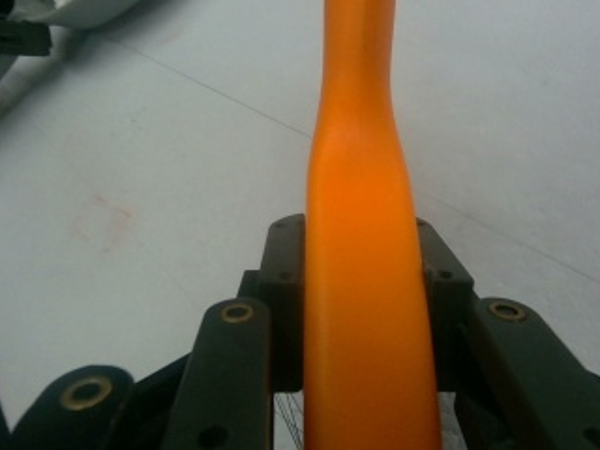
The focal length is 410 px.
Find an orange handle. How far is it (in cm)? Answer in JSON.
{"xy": [370, 370], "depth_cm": 6.9}
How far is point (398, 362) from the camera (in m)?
0.070
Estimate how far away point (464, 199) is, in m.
0.148
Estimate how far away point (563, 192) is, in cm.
13.5
